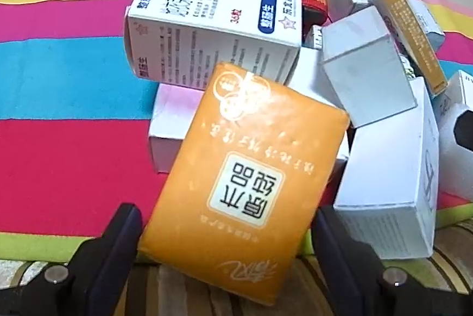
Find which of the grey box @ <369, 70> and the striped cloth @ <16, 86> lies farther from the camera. The striped cloth.
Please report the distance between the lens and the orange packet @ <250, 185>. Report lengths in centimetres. 10.8 cm.
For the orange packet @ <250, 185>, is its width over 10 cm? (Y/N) N.
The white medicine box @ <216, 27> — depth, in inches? 4.7 in.
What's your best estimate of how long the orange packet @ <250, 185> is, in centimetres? 7.2 cm.
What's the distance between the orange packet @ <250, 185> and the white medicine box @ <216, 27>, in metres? 0.057 m.
